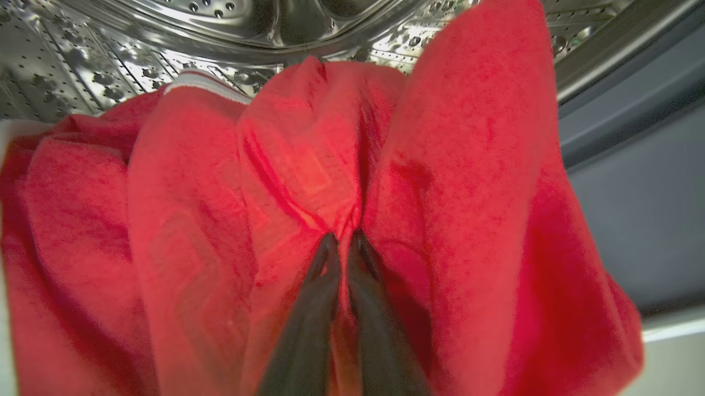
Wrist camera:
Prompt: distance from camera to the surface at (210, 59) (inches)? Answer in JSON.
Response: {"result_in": 11.4}

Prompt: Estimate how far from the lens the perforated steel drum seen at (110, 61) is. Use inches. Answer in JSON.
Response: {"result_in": 9.3}

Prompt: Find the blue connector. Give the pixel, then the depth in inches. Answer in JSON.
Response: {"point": null, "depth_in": null}

